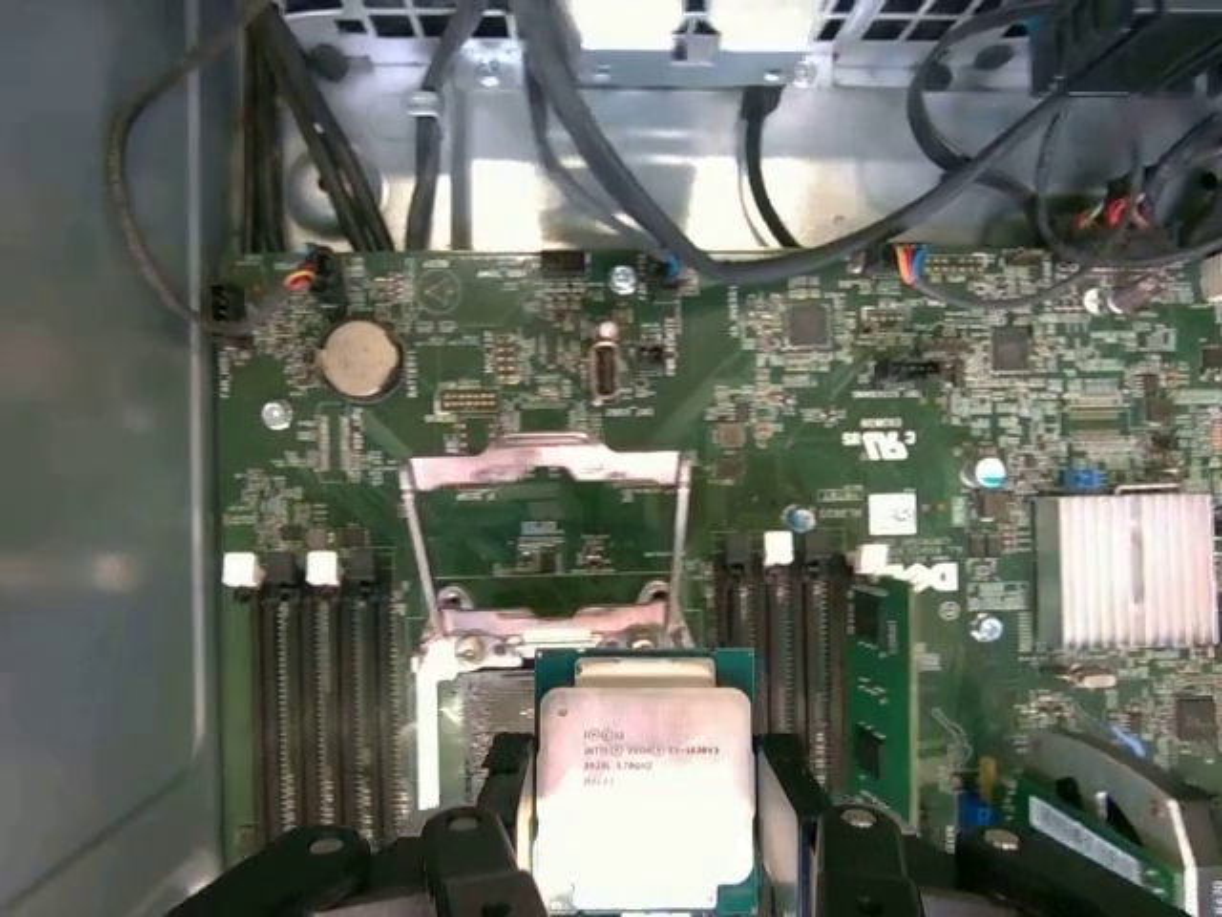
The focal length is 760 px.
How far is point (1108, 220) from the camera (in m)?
0.209
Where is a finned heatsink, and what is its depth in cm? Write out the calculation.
Pixel: (1121, 558)
Opposite edges: (1125, 496), (1127, 646)
Apparent size = sqrt((1127 - 1125)^2 + (646 - 496)^2) = 150 px
Real size ≈ 4.1 cm
Depth = focal length * real size / apparent size = 760 * 4.1 / 150 = 20.8 cm
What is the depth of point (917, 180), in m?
0.227
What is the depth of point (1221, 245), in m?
0.204
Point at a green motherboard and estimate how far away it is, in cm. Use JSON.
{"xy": [881, 440], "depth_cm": 21.1}
